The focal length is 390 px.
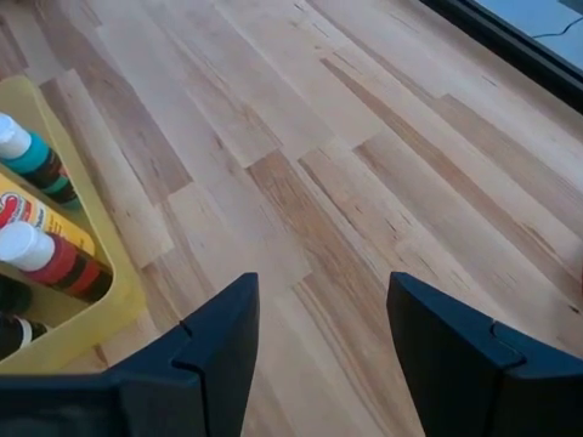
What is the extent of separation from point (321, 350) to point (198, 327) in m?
0.23

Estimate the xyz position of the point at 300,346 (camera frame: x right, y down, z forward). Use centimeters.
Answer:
(0.7, 9.5, 29.1)

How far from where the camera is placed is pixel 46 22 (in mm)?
500

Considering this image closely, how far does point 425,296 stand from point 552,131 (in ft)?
1.12

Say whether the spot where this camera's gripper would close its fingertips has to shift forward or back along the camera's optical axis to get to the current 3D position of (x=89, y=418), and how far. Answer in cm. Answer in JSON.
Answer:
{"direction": "back", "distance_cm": 7.4}

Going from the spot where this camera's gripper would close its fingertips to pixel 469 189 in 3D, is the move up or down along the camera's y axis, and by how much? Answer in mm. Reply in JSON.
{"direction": "up", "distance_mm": 42}

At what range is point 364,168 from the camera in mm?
351

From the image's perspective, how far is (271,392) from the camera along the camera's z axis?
10.97 inches

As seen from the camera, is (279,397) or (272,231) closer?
(279,397)

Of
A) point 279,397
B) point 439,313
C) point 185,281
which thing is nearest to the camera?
point 439,313

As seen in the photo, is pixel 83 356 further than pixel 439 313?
Yes

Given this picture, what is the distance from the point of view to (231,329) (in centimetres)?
7.2

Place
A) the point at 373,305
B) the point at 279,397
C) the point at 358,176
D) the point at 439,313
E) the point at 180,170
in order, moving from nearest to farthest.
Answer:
the point at 439,313 < the point at 279,397 < the point at 373,305 < the point at 358,176 < the point at 180,170

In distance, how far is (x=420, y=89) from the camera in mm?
382

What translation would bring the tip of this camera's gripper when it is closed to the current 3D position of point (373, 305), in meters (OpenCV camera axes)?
(0.051, 0.047, 0.188)

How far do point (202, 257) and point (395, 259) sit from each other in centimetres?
15.9

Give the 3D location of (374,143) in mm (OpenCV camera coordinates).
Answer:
(77, -69, 361)

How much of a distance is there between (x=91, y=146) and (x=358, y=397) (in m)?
0.34

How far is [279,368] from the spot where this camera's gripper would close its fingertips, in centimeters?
19.9

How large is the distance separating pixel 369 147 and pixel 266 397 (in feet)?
0.75

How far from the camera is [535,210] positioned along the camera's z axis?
31.5 cm

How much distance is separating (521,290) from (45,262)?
0.33 meters

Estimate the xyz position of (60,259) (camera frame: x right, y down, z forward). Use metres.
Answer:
(-0.154, 0.027, 0.260)

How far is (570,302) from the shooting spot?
0.28 m

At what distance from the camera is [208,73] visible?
0.42m

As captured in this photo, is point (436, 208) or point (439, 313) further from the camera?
point (436, 208)

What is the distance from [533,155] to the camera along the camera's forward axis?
33.6 cm
